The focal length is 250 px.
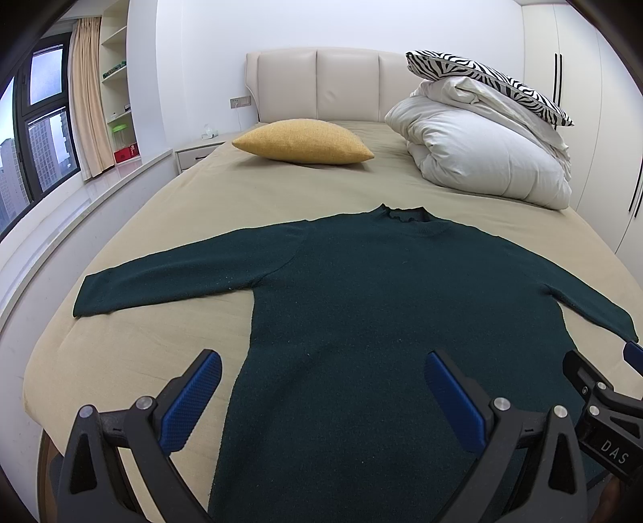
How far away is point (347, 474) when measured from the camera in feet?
0.472

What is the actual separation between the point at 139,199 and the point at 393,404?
1583mm

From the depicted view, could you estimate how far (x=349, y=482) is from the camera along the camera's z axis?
0.138m

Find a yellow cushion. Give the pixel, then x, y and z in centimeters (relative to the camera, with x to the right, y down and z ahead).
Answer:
(301,143), at (-5.5, -37.2, 60.7)

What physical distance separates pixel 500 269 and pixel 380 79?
157.5 cm

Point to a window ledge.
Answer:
(60, 224)

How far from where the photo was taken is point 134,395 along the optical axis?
0.176 meters

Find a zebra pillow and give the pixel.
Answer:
[490,81]

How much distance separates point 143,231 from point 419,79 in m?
1.765

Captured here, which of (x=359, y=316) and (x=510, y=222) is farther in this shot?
(x=510, y=222)

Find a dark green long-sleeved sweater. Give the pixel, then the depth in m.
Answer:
(361, 306), 0.270 m

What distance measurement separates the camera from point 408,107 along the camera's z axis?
24.86 inches

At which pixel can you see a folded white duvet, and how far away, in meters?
(482,153), 0.460 meters

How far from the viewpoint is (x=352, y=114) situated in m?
1.404

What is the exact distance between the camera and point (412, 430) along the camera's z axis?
0.550ft

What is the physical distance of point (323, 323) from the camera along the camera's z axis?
25.2cm

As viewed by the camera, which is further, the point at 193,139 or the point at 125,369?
the point at 193,139

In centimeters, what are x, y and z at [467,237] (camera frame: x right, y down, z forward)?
(26.1, -7.2, 37.9)

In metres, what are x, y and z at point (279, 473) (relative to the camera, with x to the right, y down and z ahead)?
(-0.033, 0.150, 0.143)

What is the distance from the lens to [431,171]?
0.588 metres

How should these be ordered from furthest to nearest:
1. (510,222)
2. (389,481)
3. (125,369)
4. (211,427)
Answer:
(510,222) → (125,369) → (211,427) → (389,481)

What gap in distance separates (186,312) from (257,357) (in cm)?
11.5
